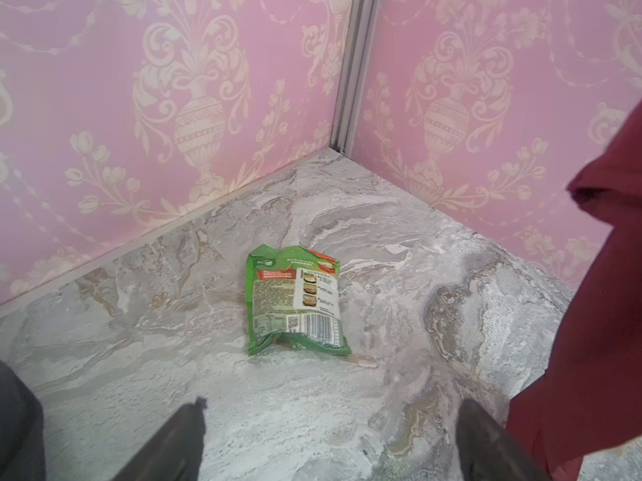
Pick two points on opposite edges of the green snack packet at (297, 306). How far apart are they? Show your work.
True span ≈ 12.9 cm
Endpoints: (297, 347), (299, 246)
Apparent span = √((299 − 297)² + (347 − 246)²) = 101 px
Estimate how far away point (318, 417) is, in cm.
34.1
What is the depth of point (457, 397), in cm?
37.5
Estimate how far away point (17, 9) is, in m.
0.296
